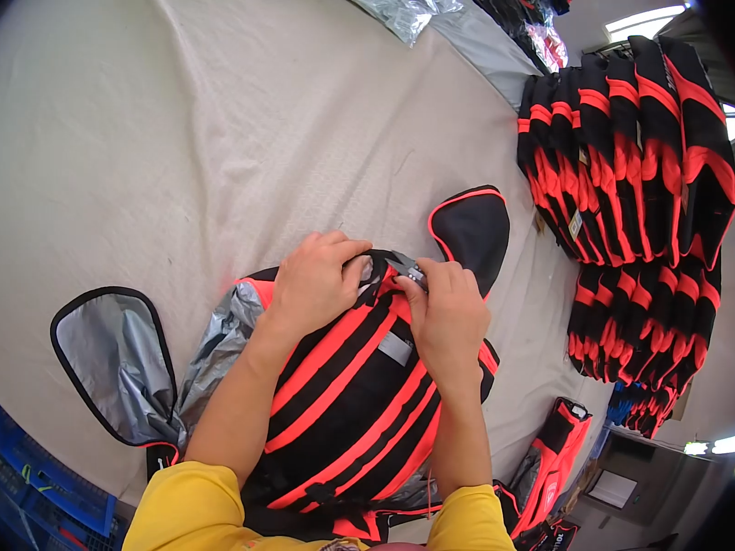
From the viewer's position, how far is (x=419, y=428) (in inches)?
15.69

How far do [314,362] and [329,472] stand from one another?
0.15 metres

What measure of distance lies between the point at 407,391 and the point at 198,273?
32.6 cm

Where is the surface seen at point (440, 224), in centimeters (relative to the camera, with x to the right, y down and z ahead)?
(11.6, -8.0, 43.3)

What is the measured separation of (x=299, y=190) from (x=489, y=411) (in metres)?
0.63

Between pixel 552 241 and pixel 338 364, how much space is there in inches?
27.07

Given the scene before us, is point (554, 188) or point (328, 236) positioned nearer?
point (328, 236)

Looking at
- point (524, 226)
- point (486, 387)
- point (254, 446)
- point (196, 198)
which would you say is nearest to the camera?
point (254, 446)

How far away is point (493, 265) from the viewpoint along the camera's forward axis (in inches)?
18.64

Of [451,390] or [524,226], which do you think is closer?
[451,390]

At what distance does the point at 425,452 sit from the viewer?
0.41m

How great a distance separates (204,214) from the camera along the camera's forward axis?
313 millimetres

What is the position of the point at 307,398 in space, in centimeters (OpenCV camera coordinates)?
(-7.5, 15.8, 33.2)

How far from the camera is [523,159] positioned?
59.8 centimetres

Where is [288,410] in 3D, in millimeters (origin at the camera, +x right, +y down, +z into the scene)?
(-100, 176, 324)

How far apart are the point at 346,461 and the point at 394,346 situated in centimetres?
18.2

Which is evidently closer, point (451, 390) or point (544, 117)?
point (451, 390)

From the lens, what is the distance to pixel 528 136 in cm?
56.4

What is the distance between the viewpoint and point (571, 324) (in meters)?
0.75

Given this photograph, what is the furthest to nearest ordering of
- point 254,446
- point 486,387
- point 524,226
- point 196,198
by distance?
point 524,226 → point 486,387 → point 196,198 → point 254,446

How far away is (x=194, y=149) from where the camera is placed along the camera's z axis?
0.30 metres

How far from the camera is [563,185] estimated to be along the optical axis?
53.0cm

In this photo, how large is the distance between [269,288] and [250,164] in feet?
0.59
